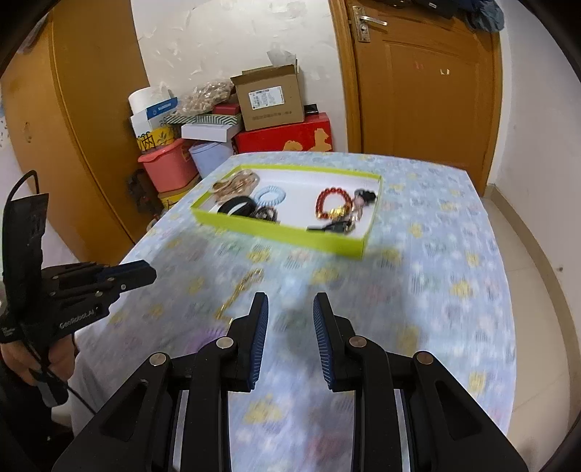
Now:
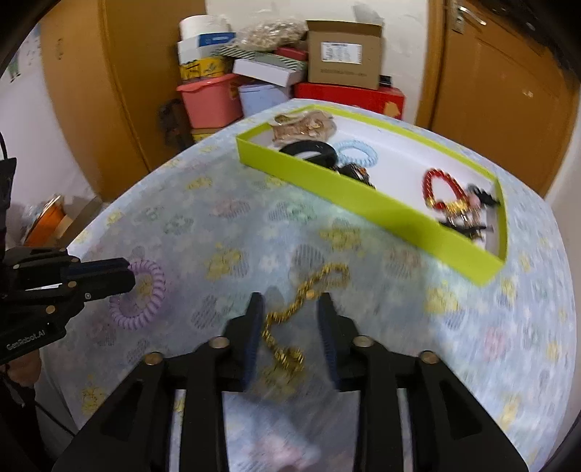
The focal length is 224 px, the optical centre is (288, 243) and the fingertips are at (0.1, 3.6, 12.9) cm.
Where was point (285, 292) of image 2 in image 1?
[229, 291]
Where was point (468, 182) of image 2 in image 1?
[356, 189]
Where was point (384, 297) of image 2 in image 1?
[283, 282]
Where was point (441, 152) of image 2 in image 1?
[334, 173]
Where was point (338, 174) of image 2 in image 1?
[252, 219]
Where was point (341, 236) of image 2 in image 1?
[258, 255]
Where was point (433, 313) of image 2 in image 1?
[317, 284]
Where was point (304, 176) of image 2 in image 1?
[235, 224]
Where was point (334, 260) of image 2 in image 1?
[254, 268]
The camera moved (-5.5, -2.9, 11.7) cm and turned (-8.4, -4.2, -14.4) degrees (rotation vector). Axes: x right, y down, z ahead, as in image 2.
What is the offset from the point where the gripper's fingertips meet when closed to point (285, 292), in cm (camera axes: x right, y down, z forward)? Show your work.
Match in image 1: (229, 291)
Lens distortion: small
Corrected for the turn = (229, 291) rotated by (8.4, 4.2, 14.4) degrees = (241, 244)
Shift in y = 244 - 292 = -48 px
Pixels from centre = 244 - 243 = 1 px
Depth = (focal length × move down - pixels from centre × move ahead) / shift = (224 × (-2.9) - 1 × 11.7) / (-48) = (-649.6 - 11.7) / (-48) = -661.3 / (-48) = 13.8 cm
Right of the camera = (x - centre x) × depth / focal length = (285 - 288) × 13.8 / 224 = -0.2 cm
Down from the camera = (y - centre y) × depth / focal length = (292 - 243) × 13.8 / 224 = 3.0 cm
Offset = (right, down, depth) - fingertips = (-0.2, 3.0, 13.8) - (0.1, 3.6, 12.9) = (-0.3, -0.6, 0.9) cm
Between the fingers? maybe
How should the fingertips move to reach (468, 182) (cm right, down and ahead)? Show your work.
Match in image 1: (356, 189)
Lens distortion: too large to triangulate
Depth by eye ≈ 19.7 cm
Right of the camera ≈ 21.6 cm
Down from the camera ≈ -7.3 cm
Offset = (right, down, depth) - fingertips = (21.6, -7.3, 19.7) - (0.1, 3.6, 12.9) = (21.5, -10.9, 6.8) cm
Between the fingers? no
